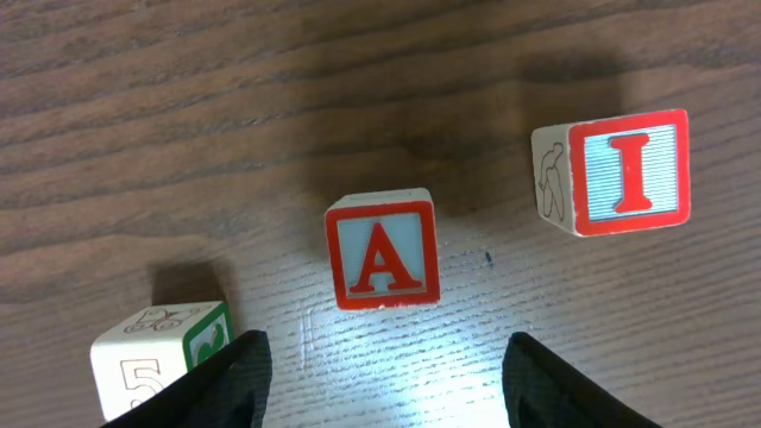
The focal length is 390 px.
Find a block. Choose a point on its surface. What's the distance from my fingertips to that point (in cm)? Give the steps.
Where the fingertips would meet: at (379, 351), depth: about 9.5 cm
Block: at (611, 162), depth: about 9.8 cm
Ahead = object depth - fingertip depth = 9.8 - 9.5 = 0.3 cm
Right of the fingertips: about 5.9 cm
Down from the fingertips: about -4.7 cm
Total distance = sqrt(ahead^2 + right^2 + down^2) = sqrt(0.3^2 + 5.9^2 + (-4.7)^2) = 7.5 cm
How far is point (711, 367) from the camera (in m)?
0.14
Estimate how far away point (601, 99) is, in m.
0.12
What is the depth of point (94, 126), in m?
0.14
